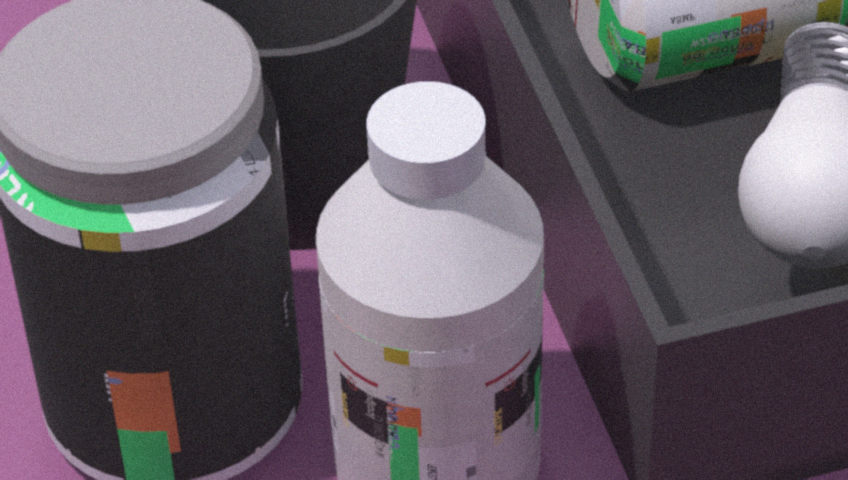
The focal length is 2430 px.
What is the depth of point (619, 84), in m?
0.797
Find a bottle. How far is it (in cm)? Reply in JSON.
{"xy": [432, 301], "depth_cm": 62.4}
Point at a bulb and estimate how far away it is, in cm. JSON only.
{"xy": [804, 155], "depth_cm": 69.6}
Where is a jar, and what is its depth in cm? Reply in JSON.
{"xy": [149, 238], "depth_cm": 62.4}
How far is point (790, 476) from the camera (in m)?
0.700
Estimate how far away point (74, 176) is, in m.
0.613
